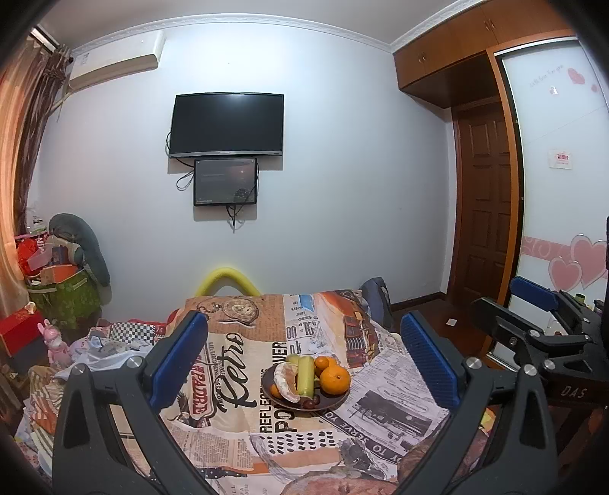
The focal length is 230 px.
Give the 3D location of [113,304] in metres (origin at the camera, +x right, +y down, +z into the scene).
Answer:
(-1.398, 0.430, 1.238)

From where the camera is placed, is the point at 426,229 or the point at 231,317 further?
the point at 426,229

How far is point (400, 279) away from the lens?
197.4cm

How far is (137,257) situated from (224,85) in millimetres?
1295

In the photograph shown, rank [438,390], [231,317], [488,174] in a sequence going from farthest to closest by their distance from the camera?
1. [488,174]
2. [231,317]
3. [438,390]

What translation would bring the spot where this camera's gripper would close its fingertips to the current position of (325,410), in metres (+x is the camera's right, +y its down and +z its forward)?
(0.042, 0.299, 0.257)

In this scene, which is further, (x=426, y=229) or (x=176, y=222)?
(x=426, y=229)

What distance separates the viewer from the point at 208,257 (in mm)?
1434

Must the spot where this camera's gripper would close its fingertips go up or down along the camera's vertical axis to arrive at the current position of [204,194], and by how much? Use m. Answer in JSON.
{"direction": "up", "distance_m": 0.340}

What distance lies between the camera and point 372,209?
1.750 m

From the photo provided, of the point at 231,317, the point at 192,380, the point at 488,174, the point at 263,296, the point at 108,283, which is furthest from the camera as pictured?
the point at 488,174

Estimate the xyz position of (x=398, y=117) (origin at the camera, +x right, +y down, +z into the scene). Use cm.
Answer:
(80.5, -110.7, 168.9)

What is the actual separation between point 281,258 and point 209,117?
3.455 feet

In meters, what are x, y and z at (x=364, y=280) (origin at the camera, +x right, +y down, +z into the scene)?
(0.477, 0.280, 1.841)

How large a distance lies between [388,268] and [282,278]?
2.994ft

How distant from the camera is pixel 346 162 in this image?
63.57 inches

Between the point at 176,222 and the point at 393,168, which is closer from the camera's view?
the point at 176,222

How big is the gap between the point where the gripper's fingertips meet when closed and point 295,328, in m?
0.627

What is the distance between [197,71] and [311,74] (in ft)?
2.738

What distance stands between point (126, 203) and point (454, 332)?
103.20 inches

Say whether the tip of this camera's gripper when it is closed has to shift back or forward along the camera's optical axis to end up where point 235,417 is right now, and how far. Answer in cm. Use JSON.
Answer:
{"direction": "forward", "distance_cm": 22.0}

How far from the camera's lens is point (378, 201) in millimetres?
1758

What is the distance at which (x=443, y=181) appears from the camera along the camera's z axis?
6.438 ft

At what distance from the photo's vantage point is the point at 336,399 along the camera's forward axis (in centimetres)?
40.9

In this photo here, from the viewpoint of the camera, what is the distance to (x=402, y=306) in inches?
79.95

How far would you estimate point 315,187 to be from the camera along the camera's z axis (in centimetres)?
157.8

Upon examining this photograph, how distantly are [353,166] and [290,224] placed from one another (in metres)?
0.641
